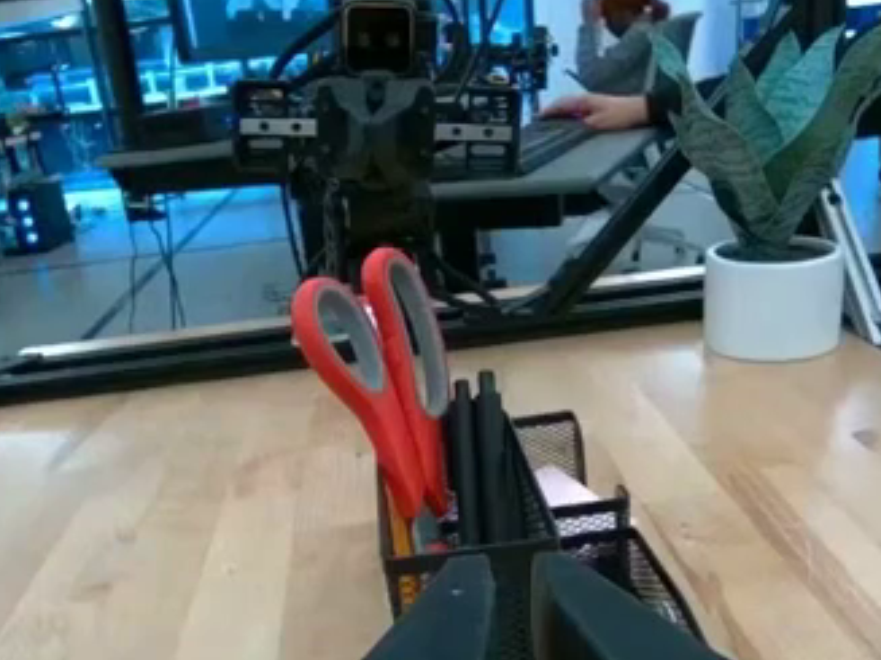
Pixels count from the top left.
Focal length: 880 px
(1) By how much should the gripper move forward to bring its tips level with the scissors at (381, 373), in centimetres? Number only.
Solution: 20.7
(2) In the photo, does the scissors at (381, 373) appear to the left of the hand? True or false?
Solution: True.
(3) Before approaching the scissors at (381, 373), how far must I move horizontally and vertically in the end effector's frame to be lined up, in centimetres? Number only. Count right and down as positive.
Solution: (-2.6, 3.3)
